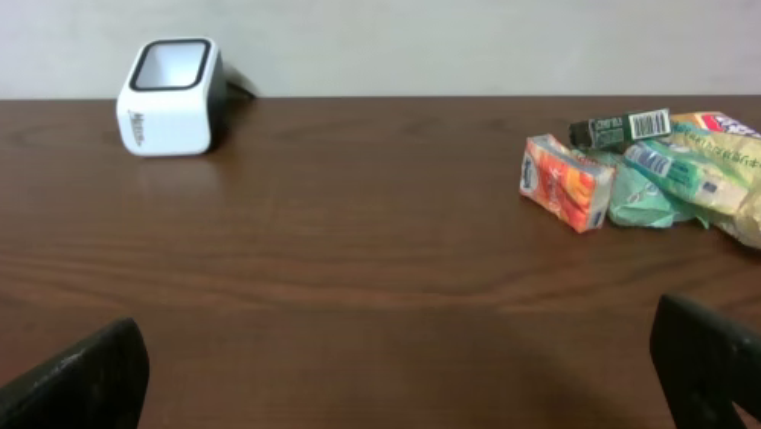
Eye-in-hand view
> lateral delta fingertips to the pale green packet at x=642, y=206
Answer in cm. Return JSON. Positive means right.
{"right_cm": 19.1}
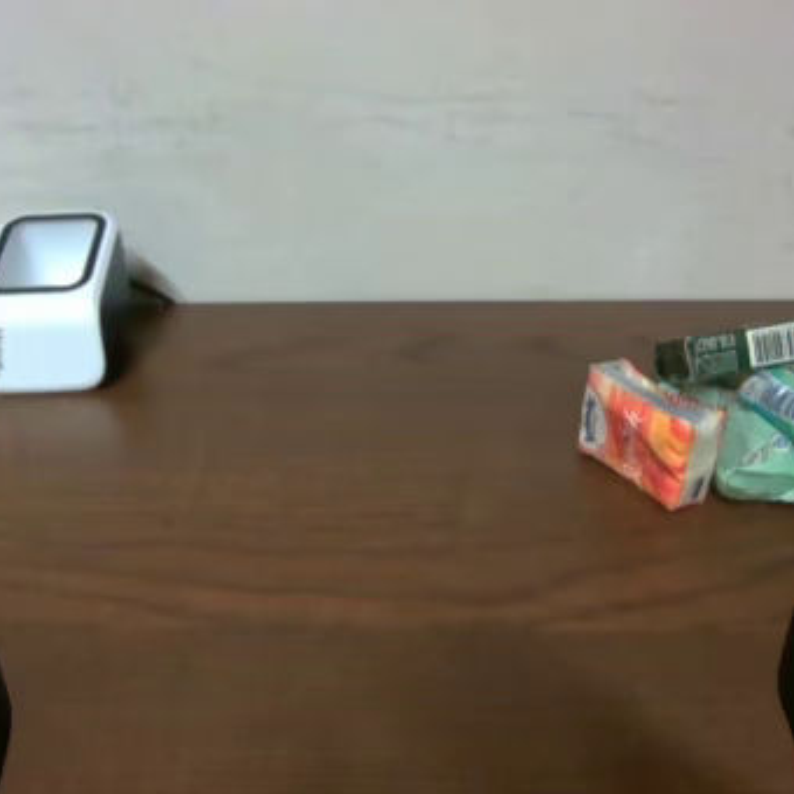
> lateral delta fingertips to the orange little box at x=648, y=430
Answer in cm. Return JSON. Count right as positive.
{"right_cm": 13.2}
